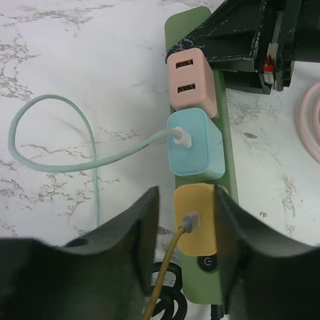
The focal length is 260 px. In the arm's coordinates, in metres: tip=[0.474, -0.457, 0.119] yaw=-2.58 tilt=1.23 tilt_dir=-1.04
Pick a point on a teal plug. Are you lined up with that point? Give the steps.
Teal plug: pixel (196, 141)
Where the gripper would land if lowered straight down: (184, 196)
Offset right in the image ≈ 0.006 m
Offset up in the image ≈ 0.033 m
Image right, in the arm's axes = (cos(yaw), sin(yaw)) = (cos(-2.58), sin(-2.58)) = (-0.846, -0.533)
Image up, in the arm's axes = (-sin(yaw), cos(yaw)) = (0.533, -0.846)
Move = offset right * image right + offset up * image up = 0.006 * (-0.846, -0.533) + 0.033 * (0.533, -0.846) = (0.013, -0.031) m
Target = tip + move = (0.474, -0.457) + (0.013, -0.031) = (0.487, -0.488) m
Distance to move = sqrt(0.013^2 + (-0.031)^2) = 0.034 m
Lined up (within 0.02 m)? 0.034 >= 0.02, so no
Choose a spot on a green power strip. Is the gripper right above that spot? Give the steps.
Green power strip: pixel (231, 167)
Where the gripper would land if lowered straight down: (184, 196)
Offset right in the image ≈ 0.036 m
Offset up in the image ≈ 0.028 m
Image right, in the arm's axes = (cos(yaw), sin(yaw)) = (cos(-2.58), sin(-2.58)) = (-0.846, -0.533)
Image up, in the arm's axes = (-sin(yaw), cos(yaw)) = (0.533, -0.846)
Move = offset right * image right + offset up * image up = 0.036 * (-0.846, -0.533) + 0.028 * (0.533, -0.846) = (-0.016, -0.043) m
Target = tip + move = (0.474, -0.457) + (-0.016, -0.043) = (0.458, -0.500) m
Distance to move = sqrt((-0.016)^2 + (-0.043)^2) = 0.046 m
Lined up (within 0.02 m)? 0.046 >= 0.02, so no
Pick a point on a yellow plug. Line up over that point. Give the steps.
Yellow plug: pixel (196, 227)
Where the gripper would land if lowered straight down: (184, 196)
Offset right in the image ≈ 0.007 m
Offset up in the image ≈ -0.017 m
Image right, in the arm's axes = (cos(yaw), sin(yaw)) = (cos(-2.58), sin(-2.58)) = (-0.846, -0.533)
Image up, in the arm's axes = (-sin(yaw), cos(yaw)) = (0.533, -0.846)
Move = offset right * image right + offset up * image up = 0.007 * (-0.846, -0.533) + (-0.017) * (0.533, -0.846) = (-0.015, 0.011) m
Target = tip + move = (0.474, -0.457) + (-0.015, 0.011) = (0.459, -0.446) m
Distance to move = sqrt((-0.015)^2 + 0.011^2) = 0.019 m
Already lined up (within 0.02 m)? 0.019 < 0.02, so yes
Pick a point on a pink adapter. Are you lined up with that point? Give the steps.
Pink adapter: pixel (191, 82)
Where the gripper would land if lowered straight down: (184, 196)
Offset right in the image ≈ 0.004 m
Offset up in the image ≈ 0.074 m
Image right, in the arm's axes = (cos(yaw), sin(yaw)) = (cos(-2.58), sin(-2.58)) = (-0.846, -0.533)
Image up, in the arm's axes = (-sin(yaw), cos(yaw)) = (0.533, -0.846)
Move = offset right * image right + offset up * image up = 0.004 * (-0.846, -0.533) + 0.074 * (0.533, -0.846) = (0.036, -0.065) m
Target = tip + move = (0.474, -0.457) + (0.036, -0.065) = (0.510, -0.522) m
Distance to move = sqrt(0.036^2 + (-0.065)^2) = 0.074 m
Lined up (within 0.02 m)? 0.074 >= 0.02, so no
